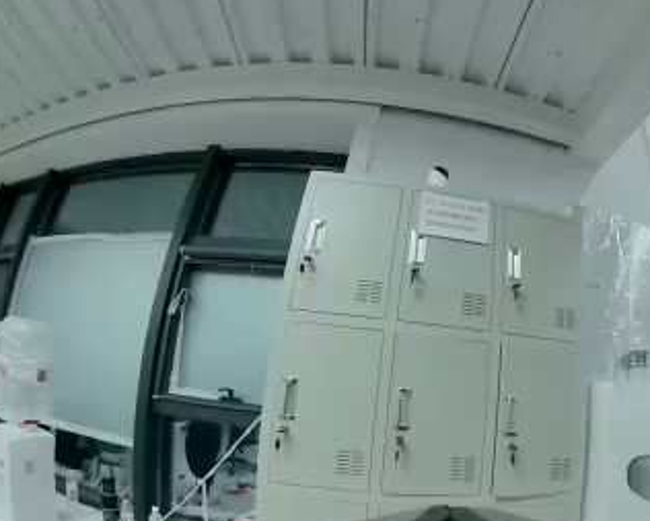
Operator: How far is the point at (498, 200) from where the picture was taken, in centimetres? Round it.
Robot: 91 cm
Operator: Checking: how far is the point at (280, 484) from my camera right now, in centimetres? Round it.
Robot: 68 cm
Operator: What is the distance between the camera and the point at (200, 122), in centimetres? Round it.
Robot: 205 cm
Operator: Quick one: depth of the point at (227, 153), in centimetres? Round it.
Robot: 221 cm
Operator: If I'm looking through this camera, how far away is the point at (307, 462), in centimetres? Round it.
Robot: 69 cm
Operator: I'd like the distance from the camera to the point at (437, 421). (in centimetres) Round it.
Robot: 67 cm
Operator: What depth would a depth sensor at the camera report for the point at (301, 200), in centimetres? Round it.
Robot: 207 cm
